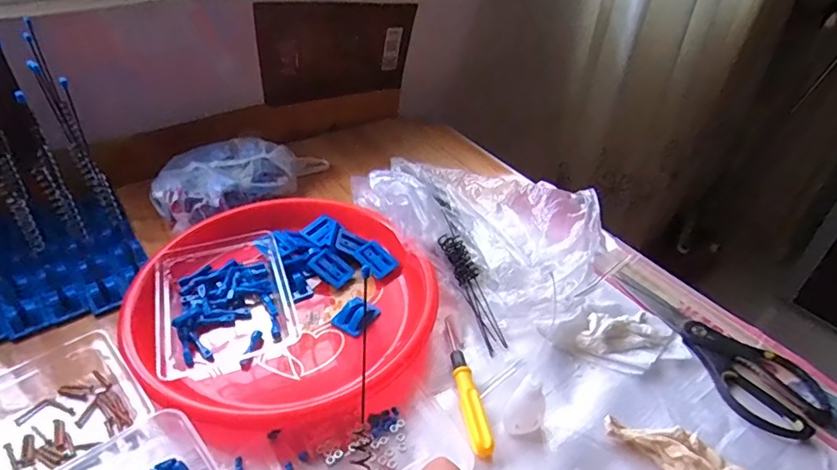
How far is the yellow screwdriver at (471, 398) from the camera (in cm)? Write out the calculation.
Edge pixels: (447, 318), (487, 460)
Actual size parallel to the image plane ≈ 13.5 cm
Size in pixels = sqrt((487 - 447)^2 + (460 - 318)^2) = 148 px
Focal length ≈ 500 px
Depth = focal length * actual size / size in pixels = 500 * 13.5 / 148 = 45.6 cm
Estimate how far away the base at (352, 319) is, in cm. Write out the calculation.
Edge pixels: (371, 304), (344, 332)
Actual size parallel to the image plane ≈ 4.0 cm
Size in pixels = sqrt((371 - 344)^2 + (332 - 304)^2) = 39 px
Depth = focal length * actual size / size in pixels = 500 * 4.0 / 39 = 51.3 cm
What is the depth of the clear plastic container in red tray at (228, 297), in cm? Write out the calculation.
Edge pixels: (154, 306), (295, 306)
Actual size parallel to the image plane ≈ 14.2 cm
Size in pixels = 295 - 154 = 141 px
Depth = focal length * actual size / size in pixels = 500 * 14.2 / 141 = 50.4 cm
